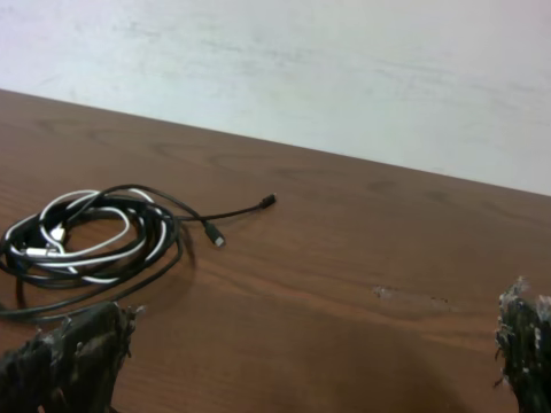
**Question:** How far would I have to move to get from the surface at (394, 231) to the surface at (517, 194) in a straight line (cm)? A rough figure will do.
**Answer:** 25

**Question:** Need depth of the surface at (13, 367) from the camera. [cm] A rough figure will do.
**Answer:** 6

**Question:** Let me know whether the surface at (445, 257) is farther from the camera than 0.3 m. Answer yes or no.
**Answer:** Yes.

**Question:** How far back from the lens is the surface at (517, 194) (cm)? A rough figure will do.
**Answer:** 53

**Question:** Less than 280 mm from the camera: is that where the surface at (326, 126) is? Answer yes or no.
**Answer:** No.

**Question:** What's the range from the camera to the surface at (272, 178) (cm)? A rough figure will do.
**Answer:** 52

